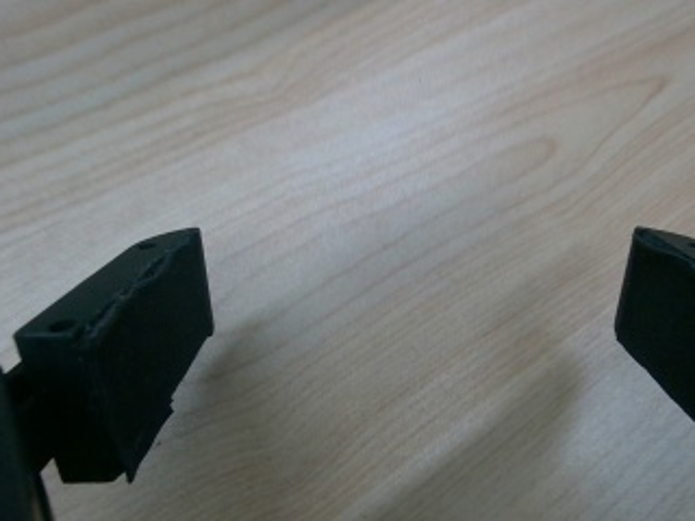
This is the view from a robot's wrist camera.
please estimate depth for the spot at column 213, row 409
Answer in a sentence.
The depth of the spot at column 213, row 409 is 104 mm.
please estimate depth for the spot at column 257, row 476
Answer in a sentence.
The depth of the spot at column 257, row 476 is 99 mm.
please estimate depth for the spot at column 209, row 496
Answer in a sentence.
The depth of the spot at column 209, row 496 is 97 mm.
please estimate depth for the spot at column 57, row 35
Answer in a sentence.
The depth of the spot at column 57, row 35 is 149 mm.
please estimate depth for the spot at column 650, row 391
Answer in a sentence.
The depth of the spot at column 650, row 391 is 105 mm.
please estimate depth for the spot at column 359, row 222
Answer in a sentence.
The depth of the spot at column 359, row 222 is 123 mm.
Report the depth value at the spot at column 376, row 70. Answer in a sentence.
Measured from the camera, the spot at column 376, row 70 is 145 mm away.
